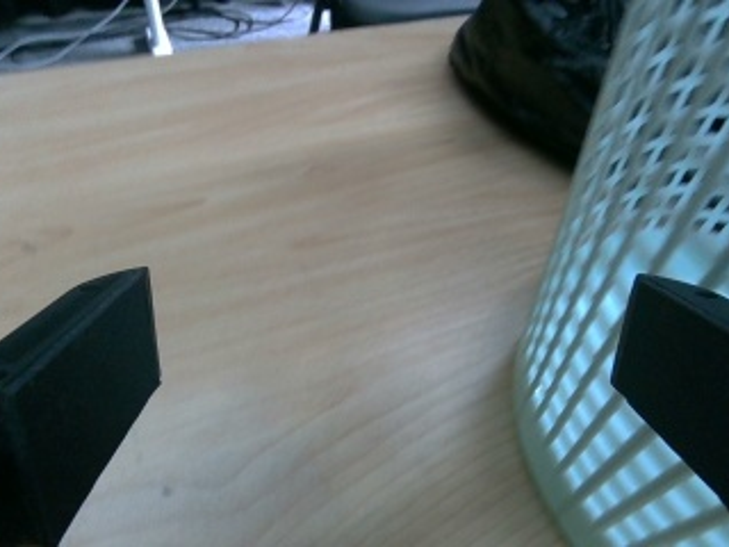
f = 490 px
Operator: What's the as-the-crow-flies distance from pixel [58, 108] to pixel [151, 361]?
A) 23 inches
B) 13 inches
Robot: B
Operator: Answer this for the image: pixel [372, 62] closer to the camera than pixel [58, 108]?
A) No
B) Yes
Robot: A
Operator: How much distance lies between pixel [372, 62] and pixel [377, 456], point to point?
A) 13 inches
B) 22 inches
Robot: A
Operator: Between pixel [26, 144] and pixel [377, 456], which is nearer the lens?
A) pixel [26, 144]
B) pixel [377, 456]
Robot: B
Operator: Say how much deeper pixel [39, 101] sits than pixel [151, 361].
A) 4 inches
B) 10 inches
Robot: B
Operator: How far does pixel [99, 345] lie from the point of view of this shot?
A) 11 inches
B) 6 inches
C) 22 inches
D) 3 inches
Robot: D
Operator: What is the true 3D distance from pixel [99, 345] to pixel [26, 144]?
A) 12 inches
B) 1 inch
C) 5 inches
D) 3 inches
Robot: A
